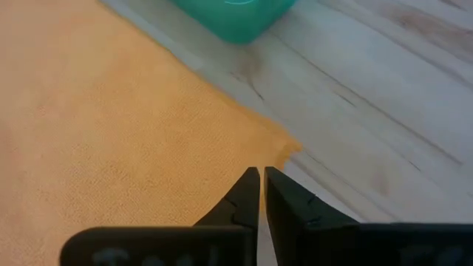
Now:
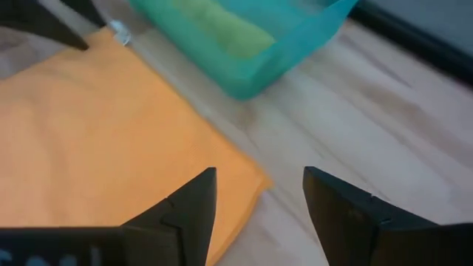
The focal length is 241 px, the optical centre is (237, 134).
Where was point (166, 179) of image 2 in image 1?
[155, 153]
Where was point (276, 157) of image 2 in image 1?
[293, 110]
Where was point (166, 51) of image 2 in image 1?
out of view
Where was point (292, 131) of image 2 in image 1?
[310, 76]
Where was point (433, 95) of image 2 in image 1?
out of view
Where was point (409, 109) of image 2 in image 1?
[456, 33]
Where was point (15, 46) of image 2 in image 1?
out of view
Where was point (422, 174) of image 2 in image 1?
out of view
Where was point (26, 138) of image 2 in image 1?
out of view
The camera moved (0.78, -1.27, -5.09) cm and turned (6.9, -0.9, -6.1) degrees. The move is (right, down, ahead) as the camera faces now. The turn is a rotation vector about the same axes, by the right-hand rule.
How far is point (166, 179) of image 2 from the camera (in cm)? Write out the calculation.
In image 1: (155, 153)
Lens distortion: small
Without the rotation = (155, 153) rotated by (-6.9, 0.9, 6.1) degrees = (155, 174)
Disparity in x = 155 - 166 = -11 px
Pixels from centre = 155 - 237 = -82 px
Depth = (focal length * move right - pixels from centre * move ahead) / disparity = (241 * 0.78 - (-82) * (-5.09)) / (-11) = (187.98 - 417.38) / (-11) = -229.4 / (-11) = 20.9 cm
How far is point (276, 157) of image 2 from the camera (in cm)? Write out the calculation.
In image 1: (293, 110)
Lens distortion: small
Without the rotation = (293, 110) rotated by (-6.9, 0.9, 6.1) degrees = (298, 145)
Disparity in x = 298 - 276 = 22 px
Pixels from centre = 298 - 237 = 61 px
Depth = (focal length * move right - pixels from centre * move ahead) / disparity = (241 * 0.78 - 61 * (-5.09)) / 22 = (187.98 - (-310.49)) / 22 = 498.47 / 22 = 22.7 cm
